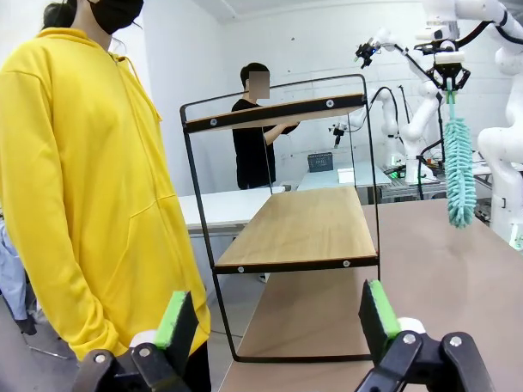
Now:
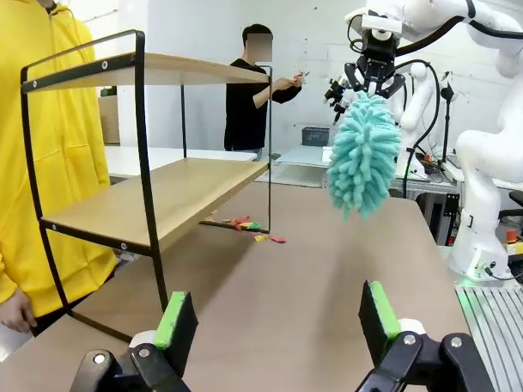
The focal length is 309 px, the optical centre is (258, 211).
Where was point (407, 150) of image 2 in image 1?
[416, 157]
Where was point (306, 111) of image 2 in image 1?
[300, 140]
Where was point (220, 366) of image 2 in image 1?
hidden
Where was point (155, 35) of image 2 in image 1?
[156, 87]
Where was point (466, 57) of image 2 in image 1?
hidden
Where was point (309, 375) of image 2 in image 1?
[473, 331]
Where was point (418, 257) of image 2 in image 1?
[483, 238]
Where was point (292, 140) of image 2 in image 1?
[294, 170]
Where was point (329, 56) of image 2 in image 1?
[313, 84]
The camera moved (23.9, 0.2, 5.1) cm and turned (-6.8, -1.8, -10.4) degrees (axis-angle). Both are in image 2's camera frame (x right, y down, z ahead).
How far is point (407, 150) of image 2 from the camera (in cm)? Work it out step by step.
Match in image 1: (416, 157)
Lens distortion: too large to triangulate
Depth ≈ 165.5 cm
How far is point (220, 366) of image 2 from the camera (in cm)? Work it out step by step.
Match in image 1: hidden, so can't triangulate
Depth ≈ 33.4 cm
